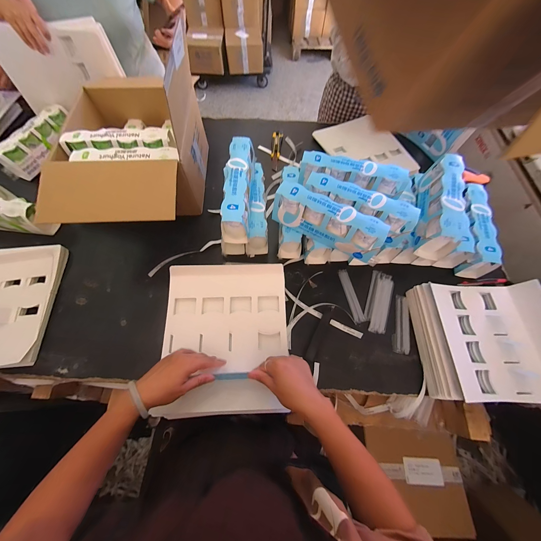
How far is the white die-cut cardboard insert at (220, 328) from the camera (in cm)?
50.5
